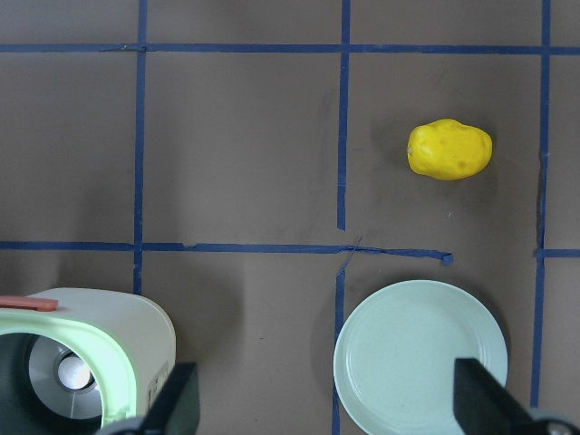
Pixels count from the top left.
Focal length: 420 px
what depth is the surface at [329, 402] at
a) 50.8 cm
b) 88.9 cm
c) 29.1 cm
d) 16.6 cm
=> a) 50.8 cm
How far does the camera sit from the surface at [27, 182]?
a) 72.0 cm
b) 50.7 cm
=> b) 50.7 cm
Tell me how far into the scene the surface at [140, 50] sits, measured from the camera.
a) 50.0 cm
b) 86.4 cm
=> a) 50.0 cm
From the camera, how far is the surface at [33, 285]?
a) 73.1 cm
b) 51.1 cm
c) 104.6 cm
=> b) 51.1 cm
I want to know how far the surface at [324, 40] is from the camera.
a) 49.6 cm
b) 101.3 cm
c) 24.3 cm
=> a) 49.6 cm
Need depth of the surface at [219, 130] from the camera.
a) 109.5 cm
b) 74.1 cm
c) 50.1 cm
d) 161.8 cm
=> c) 50.1 cm
